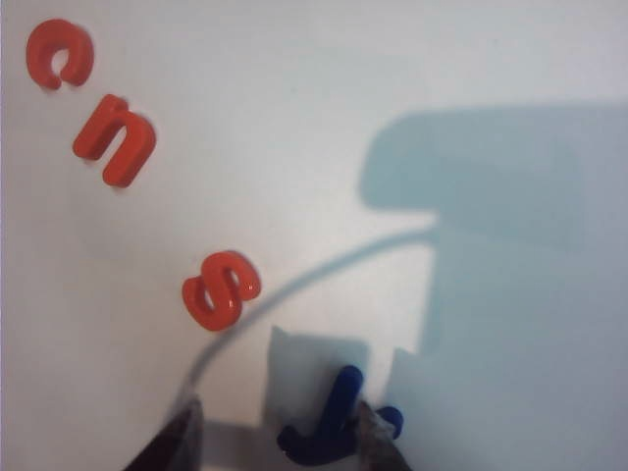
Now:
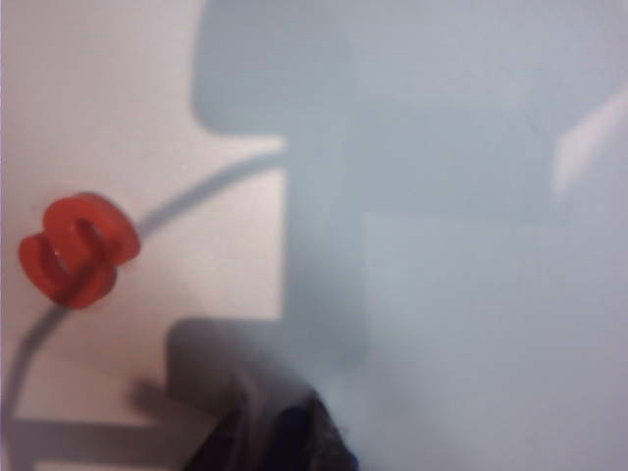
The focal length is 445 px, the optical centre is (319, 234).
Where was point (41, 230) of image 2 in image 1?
[199, 274]
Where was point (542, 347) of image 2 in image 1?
[572, 391]
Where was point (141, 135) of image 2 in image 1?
[270, 213]
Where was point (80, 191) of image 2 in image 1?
[226, 250]
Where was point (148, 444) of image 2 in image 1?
[250, 449]
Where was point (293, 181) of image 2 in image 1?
[370, 246]
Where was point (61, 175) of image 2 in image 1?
[215, 238]
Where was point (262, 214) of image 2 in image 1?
[347, 270]
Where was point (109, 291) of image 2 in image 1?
[236, 320]
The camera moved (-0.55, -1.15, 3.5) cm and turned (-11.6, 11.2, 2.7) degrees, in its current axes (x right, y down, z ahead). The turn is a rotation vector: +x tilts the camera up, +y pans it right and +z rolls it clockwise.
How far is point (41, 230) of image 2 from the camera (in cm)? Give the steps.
In image 1: (199, 274)
Lens distortion: small
Without the rotation = (199, 274) rotated by (11.6, -11.2, -2.7) degrees = (99, 191)
Disparity in x = 99 - 41 = 58 px
Pixels from centre = 99 - 319 = -220 px
Depth = (focal length × move right - pixels from centre × move ahead) / disparity = (445 × (-0.55) - (-220) × 3.5) / 58 = (-244.75 - (-770)) / 58 = 525.25 / 58 = 9.1 cm
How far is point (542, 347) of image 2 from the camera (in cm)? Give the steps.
In image 1: (572, 391)
Lens distortion: small
Without the rotation = (572, 391) rotated by (11.6, -11.2, -2.7) degrees = (463, 278)
Disparity in x = 463 - 542 = -79 px
Pixels from centre = 463 - 319 = 144 px
Depth = (focal length × move right - pixels from centre × move ahead) / disparity = (445 × (-0.55) - 144 × 3.5) / (-79) = (-244.75 - 504) / (-79) = -748.75 / (-79) = 9.5 cm
